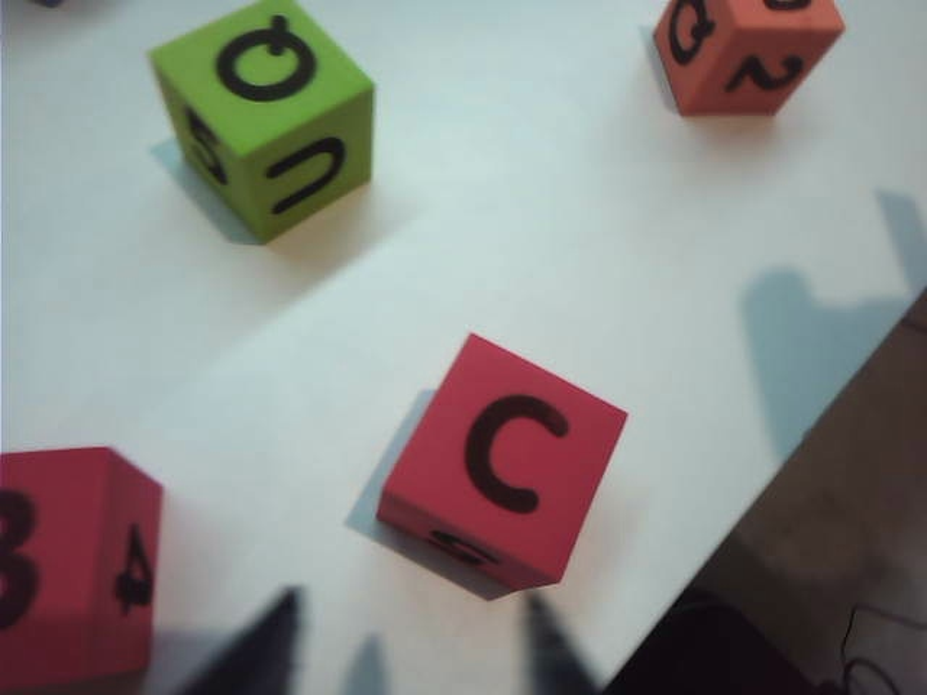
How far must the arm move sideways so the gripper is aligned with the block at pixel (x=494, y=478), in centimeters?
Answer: Right: 1.3 cm
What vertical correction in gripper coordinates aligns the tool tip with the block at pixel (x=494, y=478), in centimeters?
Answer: Down: 3.2 cm
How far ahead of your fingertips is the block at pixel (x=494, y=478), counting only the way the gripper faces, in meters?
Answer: 0.068 m
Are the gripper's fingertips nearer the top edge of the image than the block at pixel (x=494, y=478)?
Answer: No
